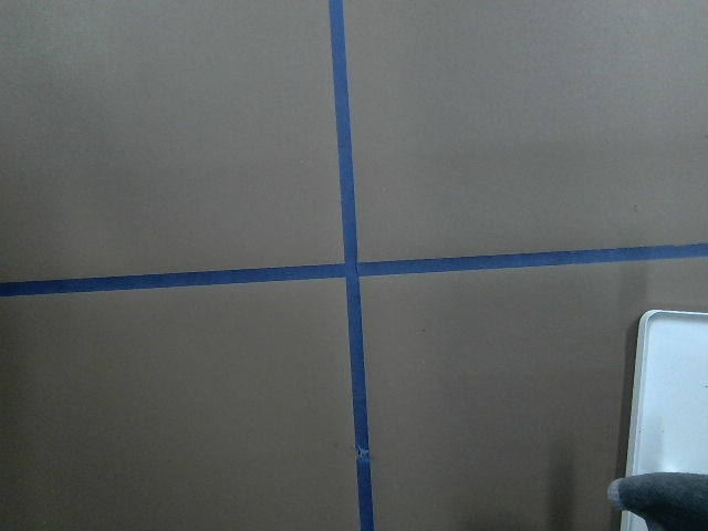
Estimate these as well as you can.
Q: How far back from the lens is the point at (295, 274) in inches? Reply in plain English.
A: The z-distance from the camera to the point at (295, 274) is 14.6 inches.
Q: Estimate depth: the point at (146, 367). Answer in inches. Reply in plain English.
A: Seen from the camera, the point at (146, 367) lies at a depth of 14.7 inches.
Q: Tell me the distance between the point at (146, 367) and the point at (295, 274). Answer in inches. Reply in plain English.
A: The distance separating the point at (146, 367) and the point at (295, 274) is roughly 5.1 inches.
